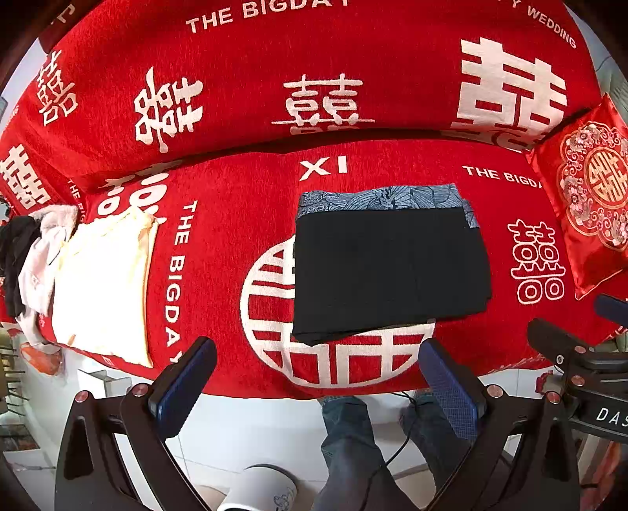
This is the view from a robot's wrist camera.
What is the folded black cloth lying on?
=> A red sofa cover with pale lettering
Could you estimate how far the red sofa seat at (235,244) is from the camera in mm?
=> 420
Work out which of the spot at (353,142) and the spot at (362,269) is closer to the camera.
=> spot at (362,269)
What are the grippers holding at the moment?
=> Nothing, they are empty.
Is the spot at (148,410) set back farther from the camera than the spot at (337,271)?
=> No.
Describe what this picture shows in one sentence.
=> Two black grippers are in front of a red sofa with pale Chinese characters and English words on its cover, where a folded black cloth, a pale yellow cloth and a shiny red cushion lie, with a person's legs visible below.
